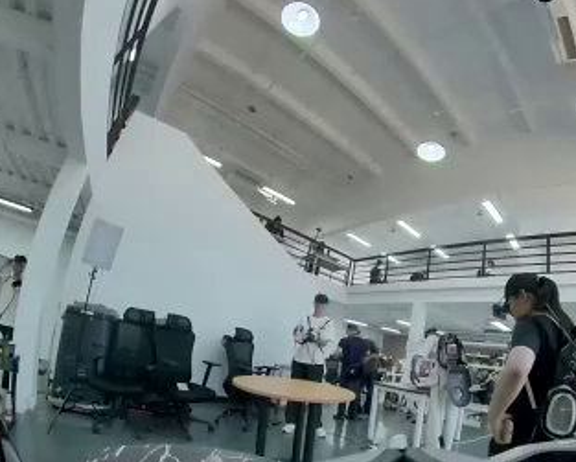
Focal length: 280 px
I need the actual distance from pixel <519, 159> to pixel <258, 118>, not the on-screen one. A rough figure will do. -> About 5.9 m
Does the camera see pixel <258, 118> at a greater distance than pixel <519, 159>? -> Yes
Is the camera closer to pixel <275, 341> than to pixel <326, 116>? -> Yes
